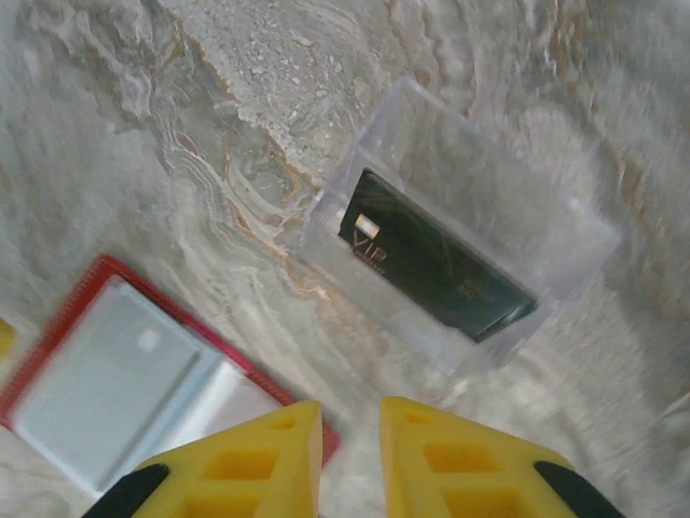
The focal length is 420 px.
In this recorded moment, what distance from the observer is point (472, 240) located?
21.7cm

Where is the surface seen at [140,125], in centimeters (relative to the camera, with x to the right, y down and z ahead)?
(-11.5, -7.5, 23.3)

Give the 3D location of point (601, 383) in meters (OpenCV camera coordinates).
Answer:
(0.127, 0.062, 0.207)

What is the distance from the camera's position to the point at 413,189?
0.725ft

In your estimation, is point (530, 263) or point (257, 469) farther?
point (530, 263)

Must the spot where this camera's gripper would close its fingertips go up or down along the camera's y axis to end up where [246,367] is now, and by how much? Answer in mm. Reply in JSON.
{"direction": "down", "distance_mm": 20}

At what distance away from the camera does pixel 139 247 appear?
228mm

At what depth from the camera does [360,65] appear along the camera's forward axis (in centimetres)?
22.8

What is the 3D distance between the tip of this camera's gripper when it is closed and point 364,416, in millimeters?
128

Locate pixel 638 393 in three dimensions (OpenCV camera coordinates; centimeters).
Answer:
(14.4, 6.6, 20.6)

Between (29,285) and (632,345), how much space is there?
1.048ft

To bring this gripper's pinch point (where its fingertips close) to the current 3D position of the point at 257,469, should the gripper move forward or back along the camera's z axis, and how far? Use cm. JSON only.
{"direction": "back", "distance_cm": 2.1}

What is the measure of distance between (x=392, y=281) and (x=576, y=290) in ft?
0.308

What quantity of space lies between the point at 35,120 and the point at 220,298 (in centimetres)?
15.0

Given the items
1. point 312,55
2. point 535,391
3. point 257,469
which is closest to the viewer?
point 257,469

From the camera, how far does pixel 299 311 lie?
0.721ft

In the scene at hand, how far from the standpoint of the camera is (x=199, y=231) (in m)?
0.226

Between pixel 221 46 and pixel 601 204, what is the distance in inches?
8.70

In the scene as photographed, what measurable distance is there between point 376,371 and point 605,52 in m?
0.207

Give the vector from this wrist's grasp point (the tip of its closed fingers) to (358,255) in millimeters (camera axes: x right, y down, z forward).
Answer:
(5, -38, 118)

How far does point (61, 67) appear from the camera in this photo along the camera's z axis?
23.9 cm

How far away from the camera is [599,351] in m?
0.209

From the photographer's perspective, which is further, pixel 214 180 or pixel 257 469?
pixel 214 180

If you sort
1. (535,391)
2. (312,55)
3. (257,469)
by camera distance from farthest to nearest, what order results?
(312,55)
(535,391)
(257,469)

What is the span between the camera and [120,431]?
21.1 cm

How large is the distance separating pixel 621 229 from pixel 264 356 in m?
0.194

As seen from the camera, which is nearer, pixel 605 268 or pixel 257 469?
pixel 257 469
